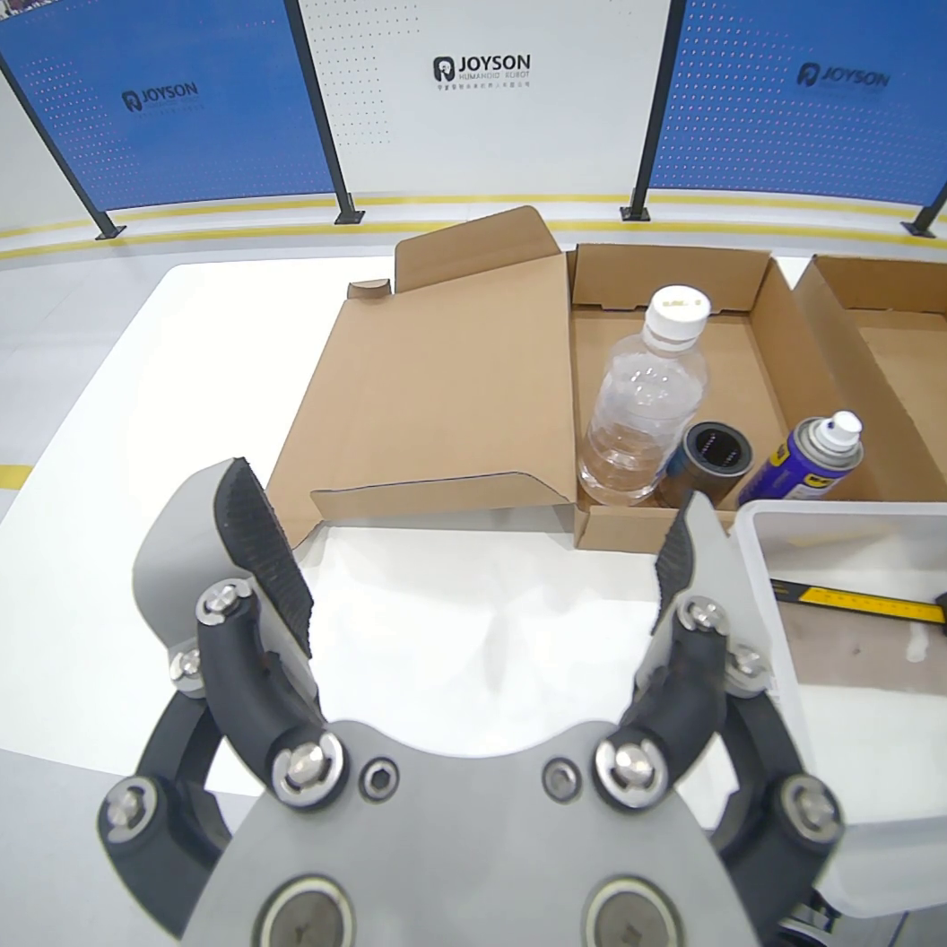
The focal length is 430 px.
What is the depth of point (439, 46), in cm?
163.1
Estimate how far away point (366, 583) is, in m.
0.341
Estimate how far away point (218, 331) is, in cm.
51.4
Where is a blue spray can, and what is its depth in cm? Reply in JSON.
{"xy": [820, 452], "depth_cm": 27.1}
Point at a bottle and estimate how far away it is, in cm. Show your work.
Pixel: (652, 393)
Opposite edges: (602, 382), (696, 411)
Apparent size = √((696 − 602)² + (411 − 382)²) = 98 px
Physical size ≈ 6.0 cm
Depth = focal length × physical size ÷ apparent size = 430 × 6.0 ÷ 98 = 26.3 cm
